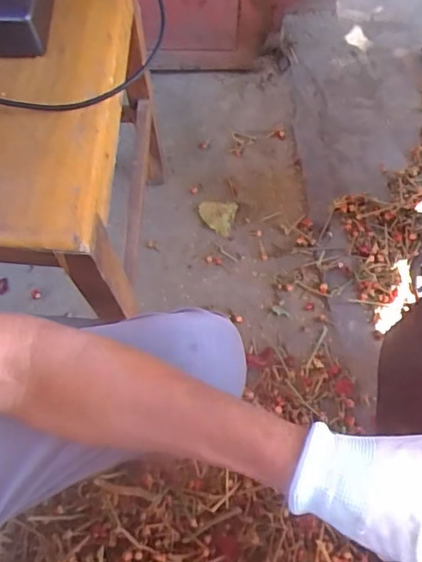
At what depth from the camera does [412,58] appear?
942 millimetres

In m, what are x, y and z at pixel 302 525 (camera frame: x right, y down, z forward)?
(0.126, 0.334, 0.715)

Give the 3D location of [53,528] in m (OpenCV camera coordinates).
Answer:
(-0.202, 0.320, 0.705)

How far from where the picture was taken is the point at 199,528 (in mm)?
714

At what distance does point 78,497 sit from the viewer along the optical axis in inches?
28.51

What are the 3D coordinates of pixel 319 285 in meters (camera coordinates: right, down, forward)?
(0.181, 0.007, 0.833)

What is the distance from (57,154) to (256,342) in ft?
1.558

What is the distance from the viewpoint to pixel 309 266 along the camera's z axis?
2.794 ft

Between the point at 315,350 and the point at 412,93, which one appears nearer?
the point at 315,350

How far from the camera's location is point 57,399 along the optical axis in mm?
355

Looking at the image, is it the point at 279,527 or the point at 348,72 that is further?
the point at 348,72

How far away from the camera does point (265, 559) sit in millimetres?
688

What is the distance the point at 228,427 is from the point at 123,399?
71mm

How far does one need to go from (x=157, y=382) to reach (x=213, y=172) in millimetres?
661

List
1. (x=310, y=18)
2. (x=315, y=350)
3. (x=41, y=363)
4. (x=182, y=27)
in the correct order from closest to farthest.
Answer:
(x=41, y=363), (x=315, y=350), (x=182, y=27), (x=310, y=18)

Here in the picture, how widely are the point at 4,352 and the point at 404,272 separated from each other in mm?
646

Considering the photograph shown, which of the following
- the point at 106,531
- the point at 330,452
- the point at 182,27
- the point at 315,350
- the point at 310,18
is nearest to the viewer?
the point at 330,452

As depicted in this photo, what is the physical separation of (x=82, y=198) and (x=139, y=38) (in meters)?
0.306

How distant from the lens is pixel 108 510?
0.707 m

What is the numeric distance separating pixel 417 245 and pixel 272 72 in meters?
0.456

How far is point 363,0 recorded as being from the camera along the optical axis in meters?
1.004

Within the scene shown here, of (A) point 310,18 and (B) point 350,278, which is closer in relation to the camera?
(B) point 350,278

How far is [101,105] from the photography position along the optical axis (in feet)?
1.585
